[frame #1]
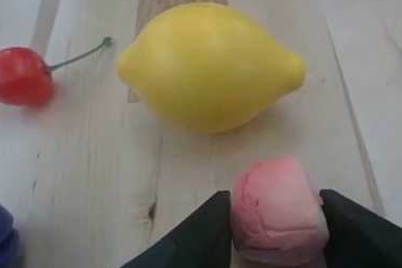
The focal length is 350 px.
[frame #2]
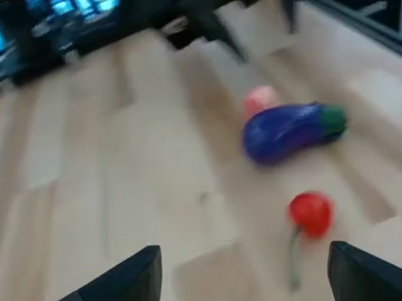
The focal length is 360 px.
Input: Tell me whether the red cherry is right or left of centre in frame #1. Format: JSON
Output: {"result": "left"}
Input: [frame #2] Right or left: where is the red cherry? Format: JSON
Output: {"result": "right"}
